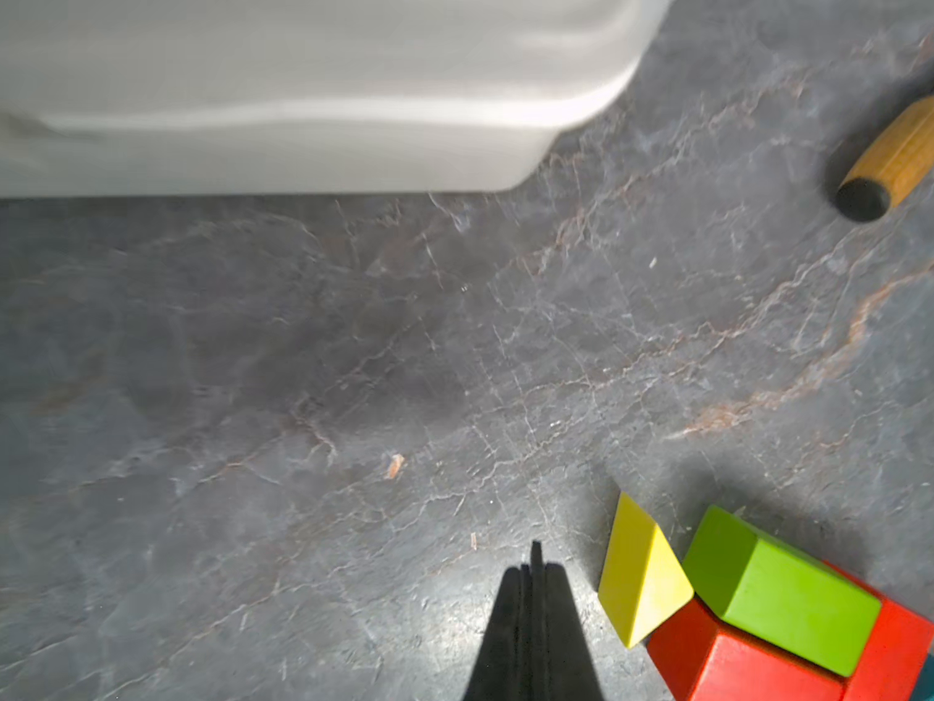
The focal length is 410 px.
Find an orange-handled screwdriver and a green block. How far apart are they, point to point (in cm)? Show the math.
Orange-handled screwdriver: at (895, 163), depth ≈ 15.5 cm
Green block: at (771, 591), depth ≈ 14.5 cm
Gap in the image plane ≈ 15.4 cm
Depth gap = 15.5 - 14.5 = 1.0 cm
Straight-line distance = sqrt(gap in the image plane^2 + depth gap^2) = sqrt(15.4^2 + 1.0^2) = 15.4 cm
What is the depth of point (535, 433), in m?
0.157
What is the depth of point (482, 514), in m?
0.154
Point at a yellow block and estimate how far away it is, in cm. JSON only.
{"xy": [643, 591], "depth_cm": 13.6}
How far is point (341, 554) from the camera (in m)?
0.146
